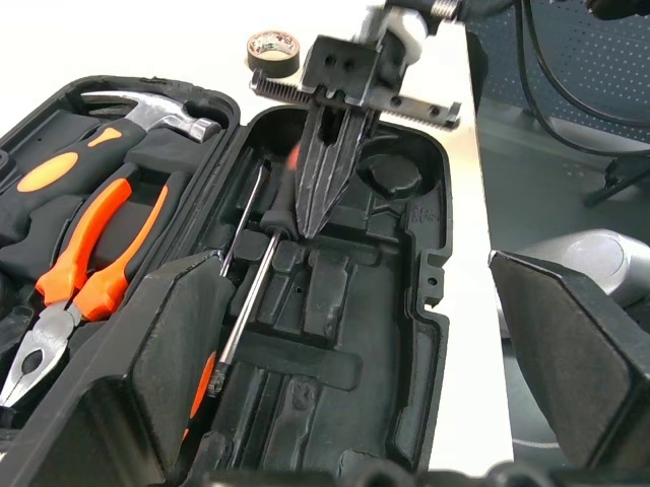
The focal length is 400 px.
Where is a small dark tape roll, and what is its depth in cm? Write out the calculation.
Location: (274, 51)
Edges: (247, 54), (299, 54)
Apparent size = 299 - 247 = 52 px
Actual size ≈ 4.5 cm
Depth = focal length · actual size / apparent size = 400 · 4.5 / 52 = 34.6 cm
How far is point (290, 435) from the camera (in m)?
0.169
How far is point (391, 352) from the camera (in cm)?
20.8
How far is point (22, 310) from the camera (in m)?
0.195
